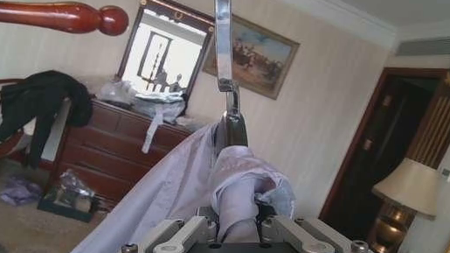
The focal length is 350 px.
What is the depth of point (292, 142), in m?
3.68
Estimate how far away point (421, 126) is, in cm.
283.2
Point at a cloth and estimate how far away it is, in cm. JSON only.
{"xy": [37, 98], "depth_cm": 247.1}
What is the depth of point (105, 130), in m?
2.90
